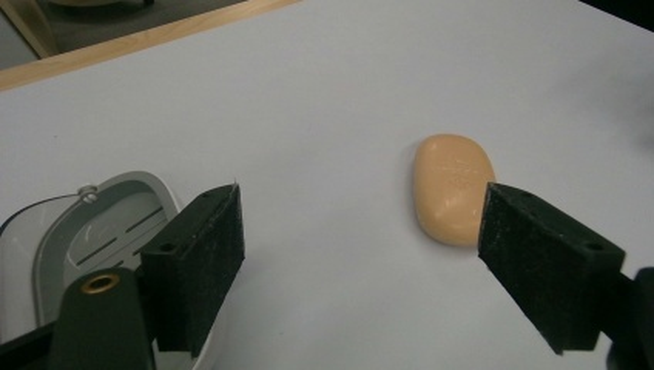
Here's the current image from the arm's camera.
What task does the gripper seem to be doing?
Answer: Probably picking up the orange, soap-like object
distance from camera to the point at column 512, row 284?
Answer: 3.3 in
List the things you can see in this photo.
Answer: A white table with a wooden edge, a pale orange soap-like object, a grey slotted container and two dark gripper jaws.
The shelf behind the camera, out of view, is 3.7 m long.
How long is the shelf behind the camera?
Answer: 3.7 m
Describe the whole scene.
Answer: A gripper with two dark jaws is over a white table with a light wood edge. A smooth, pale orange, rounded object that looks like a bar of soap lies near the right jaw. On the left is a grey and white container with slots in its base and what looks like a clear lid.
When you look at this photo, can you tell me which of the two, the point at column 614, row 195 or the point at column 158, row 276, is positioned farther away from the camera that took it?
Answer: the point at column 614, row 195
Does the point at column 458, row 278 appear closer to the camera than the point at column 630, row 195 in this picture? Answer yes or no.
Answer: yes
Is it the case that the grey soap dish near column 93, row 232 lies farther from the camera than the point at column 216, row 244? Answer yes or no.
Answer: yes
